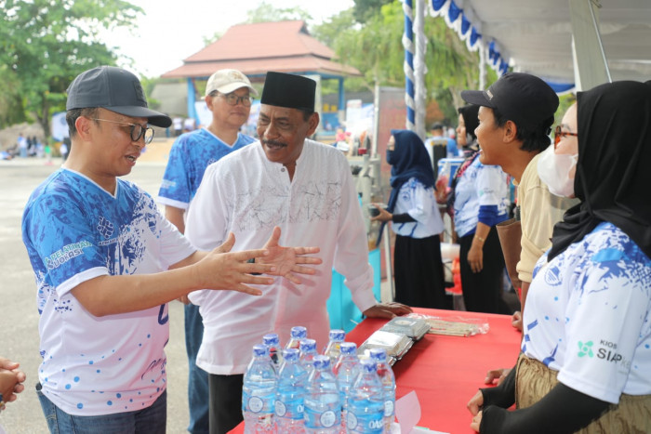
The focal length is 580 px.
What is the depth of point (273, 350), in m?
1.424
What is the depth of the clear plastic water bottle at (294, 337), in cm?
148.2
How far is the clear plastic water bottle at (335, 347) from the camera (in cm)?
152.8
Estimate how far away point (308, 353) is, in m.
1.342
